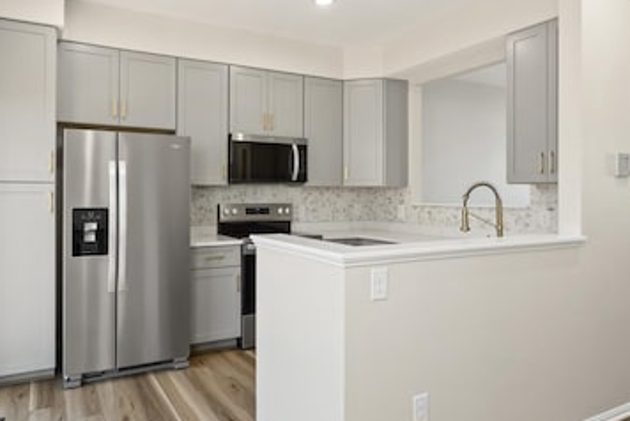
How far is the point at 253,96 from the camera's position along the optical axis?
159 inches

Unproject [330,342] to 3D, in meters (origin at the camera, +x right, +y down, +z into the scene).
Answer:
(0.05, 0.51, 1.83)

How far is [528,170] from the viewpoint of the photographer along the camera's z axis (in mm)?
3123

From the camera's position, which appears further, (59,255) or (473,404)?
(59,255)

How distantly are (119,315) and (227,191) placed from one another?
4.99 ft

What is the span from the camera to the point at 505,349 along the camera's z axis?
2255 mm

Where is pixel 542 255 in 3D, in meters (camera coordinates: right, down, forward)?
(1.09, 0.22, 2.39)

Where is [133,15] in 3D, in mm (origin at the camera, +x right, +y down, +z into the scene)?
(-1424, -1524, 3494)

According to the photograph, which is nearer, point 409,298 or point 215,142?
point 409,298

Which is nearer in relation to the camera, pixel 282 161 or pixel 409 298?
pixel 409 298

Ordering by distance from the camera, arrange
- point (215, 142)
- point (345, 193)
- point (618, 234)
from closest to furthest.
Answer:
1. point (618, 234)
2. point (215, 142)
3. point (345, 193)

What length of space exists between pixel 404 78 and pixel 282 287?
3.05 m

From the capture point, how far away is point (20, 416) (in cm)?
249

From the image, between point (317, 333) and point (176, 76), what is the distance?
2.60 meters

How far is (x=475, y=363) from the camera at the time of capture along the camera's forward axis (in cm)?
214

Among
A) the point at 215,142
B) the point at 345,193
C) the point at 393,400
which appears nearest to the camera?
the point at 393,400

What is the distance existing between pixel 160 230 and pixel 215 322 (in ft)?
3.00

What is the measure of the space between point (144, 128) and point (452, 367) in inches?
110

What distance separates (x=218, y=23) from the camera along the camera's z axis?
12.6 feet

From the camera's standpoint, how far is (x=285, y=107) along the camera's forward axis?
4206 millimetres

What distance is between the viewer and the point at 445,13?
377 cm

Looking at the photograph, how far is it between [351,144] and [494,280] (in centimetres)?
258

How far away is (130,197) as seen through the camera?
10.2 ft
